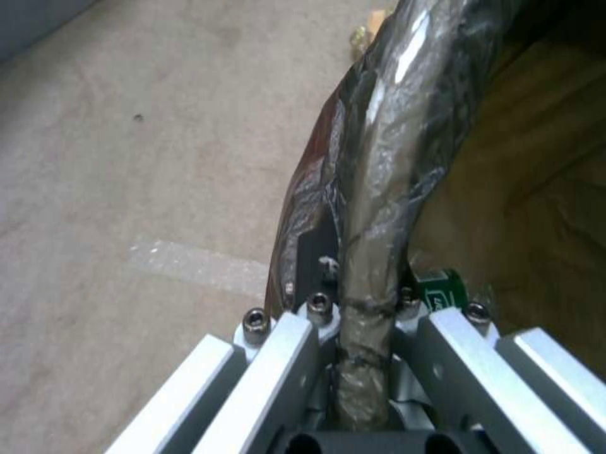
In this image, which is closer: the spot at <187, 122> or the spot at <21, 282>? the spot at <21, 282>
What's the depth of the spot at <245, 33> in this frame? 752 mm
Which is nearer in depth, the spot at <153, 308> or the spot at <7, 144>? the spot at <153, 308>
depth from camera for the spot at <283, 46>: 732 mm
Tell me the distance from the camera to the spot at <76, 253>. 430 mm
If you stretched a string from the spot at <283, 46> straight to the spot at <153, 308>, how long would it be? 545 mm
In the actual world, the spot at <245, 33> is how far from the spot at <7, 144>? 504 mm
